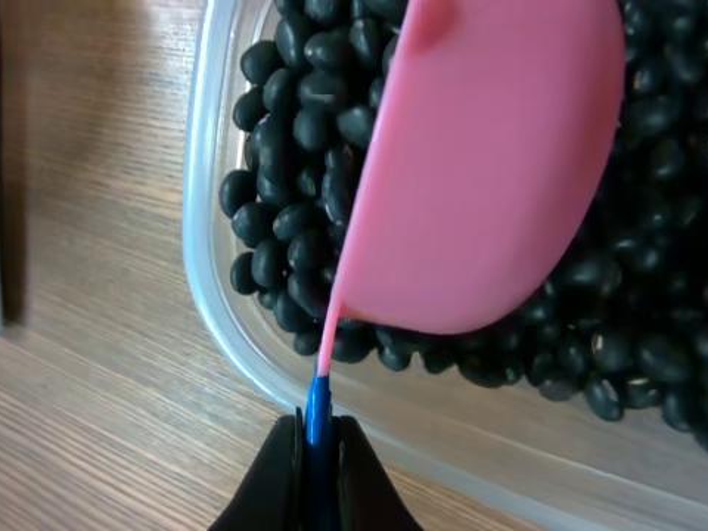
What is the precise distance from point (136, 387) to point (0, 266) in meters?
0.11

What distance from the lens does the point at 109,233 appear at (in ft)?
0.69

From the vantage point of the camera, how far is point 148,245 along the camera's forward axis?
0.673ft

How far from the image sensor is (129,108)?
0.647 ft

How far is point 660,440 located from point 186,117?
197 mm

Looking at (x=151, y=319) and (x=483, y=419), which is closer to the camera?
(x=483, y=419)

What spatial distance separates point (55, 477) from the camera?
0.838 ft

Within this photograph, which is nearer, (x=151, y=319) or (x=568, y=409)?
(x=568, y=409)

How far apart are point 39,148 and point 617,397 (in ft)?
0.83

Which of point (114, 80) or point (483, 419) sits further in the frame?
point (114, 80)

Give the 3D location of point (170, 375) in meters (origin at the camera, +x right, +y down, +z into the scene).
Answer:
(-0.084, 0.050, 0.212)

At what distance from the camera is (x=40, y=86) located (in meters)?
0.21

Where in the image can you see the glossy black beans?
(679, 295)

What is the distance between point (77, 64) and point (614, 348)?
23.1 cm

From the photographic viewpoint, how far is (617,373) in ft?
0.35

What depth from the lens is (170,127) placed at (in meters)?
0.19

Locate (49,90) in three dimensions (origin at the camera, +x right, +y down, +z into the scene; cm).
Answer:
(-14.3, -8.2, 21.2)

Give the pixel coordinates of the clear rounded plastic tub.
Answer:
[207, 280]

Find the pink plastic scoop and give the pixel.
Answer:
[480,162]

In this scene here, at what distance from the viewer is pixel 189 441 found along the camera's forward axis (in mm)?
215
